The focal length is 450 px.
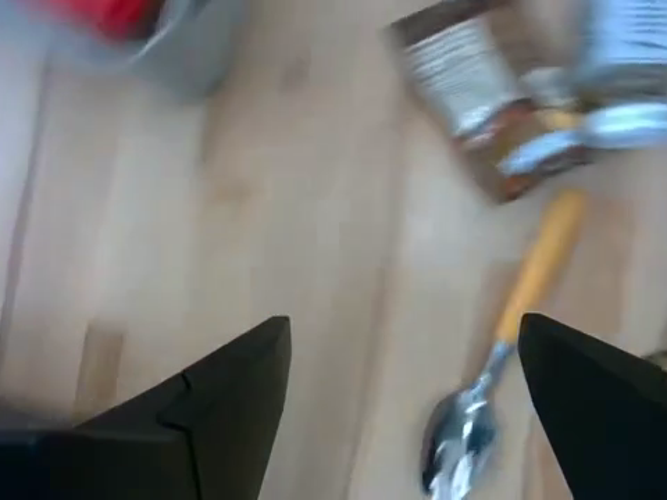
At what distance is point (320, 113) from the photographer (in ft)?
0.859

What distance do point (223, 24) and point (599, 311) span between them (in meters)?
0.268

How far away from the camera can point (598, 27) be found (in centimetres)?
22.5

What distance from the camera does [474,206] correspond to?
0.840 feet

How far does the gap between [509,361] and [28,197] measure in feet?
0.968

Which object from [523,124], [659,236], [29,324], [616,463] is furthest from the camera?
[29,324]

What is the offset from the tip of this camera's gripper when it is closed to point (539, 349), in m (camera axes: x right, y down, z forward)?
(0.026, 0.001, -0.016)

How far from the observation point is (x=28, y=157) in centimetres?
27.2

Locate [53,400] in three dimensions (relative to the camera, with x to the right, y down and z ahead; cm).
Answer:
(-16.3, 8.8, 27.1)

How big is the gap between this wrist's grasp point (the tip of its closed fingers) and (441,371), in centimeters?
16.3

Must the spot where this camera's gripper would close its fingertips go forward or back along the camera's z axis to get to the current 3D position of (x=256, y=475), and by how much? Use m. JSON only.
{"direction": "back", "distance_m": 0.022}

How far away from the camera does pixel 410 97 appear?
0.847 ft

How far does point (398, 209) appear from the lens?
0.849ft

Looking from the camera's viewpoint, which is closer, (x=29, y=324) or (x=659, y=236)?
(x=659, y=236)

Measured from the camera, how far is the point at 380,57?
10.22 inches

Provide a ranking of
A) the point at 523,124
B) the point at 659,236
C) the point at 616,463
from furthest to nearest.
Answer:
the point at 659,236 → the point at 523,124 → the point at 616,463

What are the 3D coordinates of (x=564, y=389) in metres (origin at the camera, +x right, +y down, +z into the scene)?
(0.044, 0.027, 0.083)

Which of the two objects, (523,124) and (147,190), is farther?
(147,190)

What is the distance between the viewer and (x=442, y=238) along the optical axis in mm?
257

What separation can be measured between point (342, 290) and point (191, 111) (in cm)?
13.6

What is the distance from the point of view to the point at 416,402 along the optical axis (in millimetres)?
258

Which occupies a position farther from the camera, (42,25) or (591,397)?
(42,25)

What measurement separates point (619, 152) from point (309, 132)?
0.594 ft

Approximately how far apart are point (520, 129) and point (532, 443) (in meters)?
0.179

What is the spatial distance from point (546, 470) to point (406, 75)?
24.5 cm

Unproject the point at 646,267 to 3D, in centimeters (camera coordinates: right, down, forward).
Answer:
(18.4, 1.0, 25.0)

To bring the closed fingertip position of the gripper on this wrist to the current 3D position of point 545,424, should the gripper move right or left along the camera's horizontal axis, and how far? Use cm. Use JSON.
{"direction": "right", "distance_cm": 2.7}
